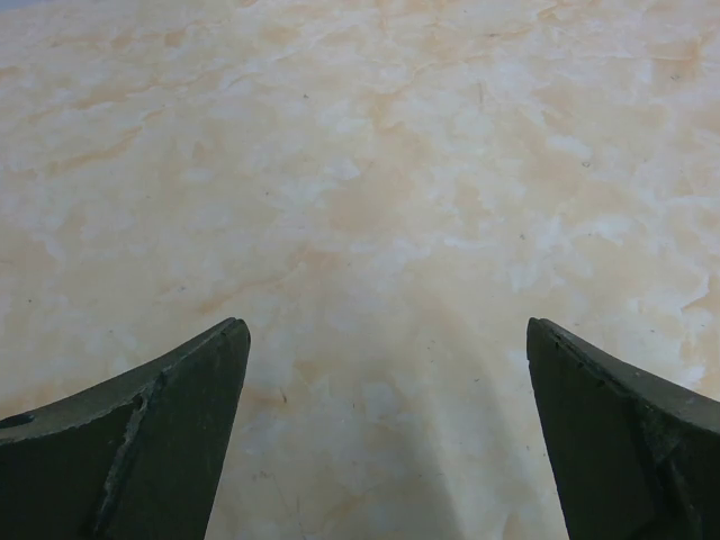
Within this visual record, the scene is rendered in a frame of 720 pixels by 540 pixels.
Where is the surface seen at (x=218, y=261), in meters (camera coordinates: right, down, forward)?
(-0.070, -0.004, 0.245)

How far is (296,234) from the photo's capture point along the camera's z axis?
0.251 meters

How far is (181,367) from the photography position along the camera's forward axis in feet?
0.342

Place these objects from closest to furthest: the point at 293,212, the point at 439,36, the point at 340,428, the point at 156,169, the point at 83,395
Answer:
the point at 83,395 < the point at 340,428 < the point at 293,212 < the point at 156,169 < the point at 439,36

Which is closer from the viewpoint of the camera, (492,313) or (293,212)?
(492,313)

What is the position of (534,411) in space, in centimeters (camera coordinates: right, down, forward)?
(7.2, 5.8, 19.5)

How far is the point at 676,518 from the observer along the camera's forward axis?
0.232 feet

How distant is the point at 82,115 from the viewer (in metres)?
0.311

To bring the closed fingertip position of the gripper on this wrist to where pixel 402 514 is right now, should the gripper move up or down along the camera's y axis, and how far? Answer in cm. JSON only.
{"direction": "down", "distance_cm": 7.2}

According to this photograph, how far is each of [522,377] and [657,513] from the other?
0.424 ft

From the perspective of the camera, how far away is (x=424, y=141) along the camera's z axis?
0.912 ft

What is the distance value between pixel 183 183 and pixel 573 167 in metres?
0.215

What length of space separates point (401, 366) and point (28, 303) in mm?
182

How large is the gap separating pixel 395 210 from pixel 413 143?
0.164 ft

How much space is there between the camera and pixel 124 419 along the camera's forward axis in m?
0.081

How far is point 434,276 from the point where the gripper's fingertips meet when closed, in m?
0.089

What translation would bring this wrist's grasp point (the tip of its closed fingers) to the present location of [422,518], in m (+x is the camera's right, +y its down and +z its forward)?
(0.016, 0.073, 0.030)

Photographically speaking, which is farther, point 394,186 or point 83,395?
point 394,186

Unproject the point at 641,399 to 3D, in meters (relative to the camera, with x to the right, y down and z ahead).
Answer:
(0.050, 0.023, 0.083)

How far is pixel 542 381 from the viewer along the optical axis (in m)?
0.131

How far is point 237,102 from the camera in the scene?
30.6 cm

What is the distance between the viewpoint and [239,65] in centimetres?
32.6

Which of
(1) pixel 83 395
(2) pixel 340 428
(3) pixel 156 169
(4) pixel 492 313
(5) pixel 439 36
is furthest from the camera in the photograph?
(5) pixel 439 36

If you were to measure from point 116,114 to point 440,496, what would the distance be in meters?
0.287

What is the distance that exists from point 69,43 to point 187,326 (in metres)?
0.259

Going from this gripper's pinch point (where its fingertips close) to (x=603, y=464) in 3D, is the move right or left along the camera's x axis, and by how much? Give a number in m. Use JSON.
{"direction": "right", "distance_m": 0.041}
